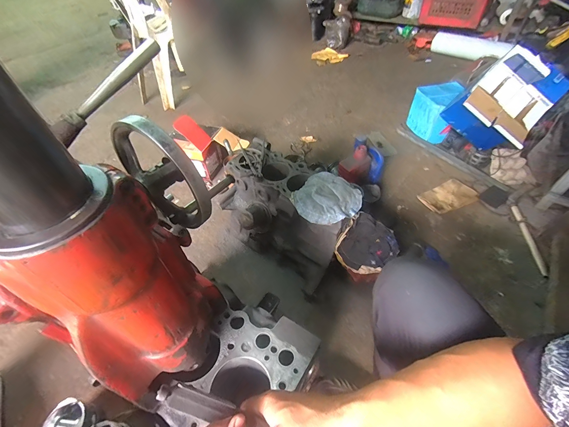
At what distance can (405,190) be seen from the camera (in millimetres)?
1127

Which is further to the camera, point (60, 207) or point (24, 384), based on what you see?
point (24, 384)

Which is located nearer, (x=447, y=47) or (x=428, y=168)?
(x=428, y=168)

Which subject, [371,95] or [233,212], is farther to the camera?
[371,95]

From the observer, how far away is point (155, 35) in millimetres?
1412

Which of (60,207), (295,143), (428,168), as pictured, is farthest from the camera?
(295,143)

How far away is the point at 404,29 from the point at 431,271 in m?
2.53

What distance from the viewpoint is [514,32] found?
6.387 feet

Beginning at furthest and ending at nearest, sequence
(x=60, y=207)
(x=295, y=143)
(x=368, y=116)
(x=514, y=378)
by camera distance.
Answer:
(x=368, y=116)
(x=295, y=143)
(x=514, y=378)
(x=60, y=207)

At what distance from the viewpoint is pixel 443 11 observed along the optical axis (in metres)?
1.94

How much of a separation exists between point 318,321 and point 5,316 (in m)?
0.68

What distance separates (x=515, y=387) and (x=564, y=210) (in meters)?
1.08

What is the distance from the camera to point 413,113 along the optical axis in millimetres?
1345

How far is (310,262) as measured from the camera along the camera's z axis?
0.84 meters

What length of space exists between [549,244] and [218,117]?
1649 mm

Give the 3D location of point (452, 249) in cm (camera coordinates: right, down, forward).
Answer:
(56.9, 12.3, 93.2)

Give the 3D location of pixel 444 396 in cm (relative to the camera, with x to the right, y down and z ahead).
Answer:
(16.9, 19.4, 29.2)

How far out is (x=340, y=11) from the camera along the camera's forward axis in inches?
85.69

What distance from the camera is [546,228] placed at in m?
0.89

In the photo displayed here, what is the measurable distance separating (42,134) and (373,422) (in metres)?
0.39

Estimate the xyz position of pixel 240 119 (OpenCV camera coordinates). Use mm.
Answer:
(-276, -588, 1724)

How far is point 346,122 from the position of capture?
58.78 inches

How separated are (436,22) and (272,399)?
2.61 metres
